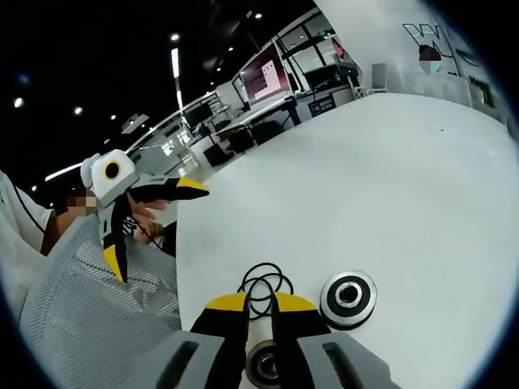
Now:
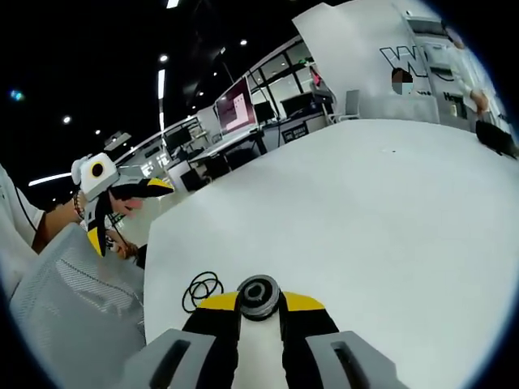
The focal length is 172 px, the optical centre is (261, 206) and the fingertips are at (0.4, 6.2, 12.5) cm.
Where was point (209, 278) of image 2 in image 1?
[269, 273]
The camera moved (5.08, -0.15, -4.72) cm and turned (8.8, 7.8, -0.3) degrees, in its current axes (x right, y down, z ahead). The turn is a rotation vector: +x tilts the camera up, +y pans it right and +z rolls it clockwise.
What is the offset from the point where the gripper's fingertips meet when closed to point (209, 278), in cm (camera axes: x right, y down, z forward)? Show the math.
Match in image 1: (269, 273)
Lens distortion: too large to triangulate
Estimated depth ≈ 19.8 cm
Right of the camera ≈ -6.6 cm
Down from the camera ≈ 9.2 cm
Offset = (right, down, depth) − fingertips = (-6.6, 9.2, 19.8) − (0.4, 6.2, 12.5) = (-7.0, 3.0, 7.3) cm
Between the fingers? no
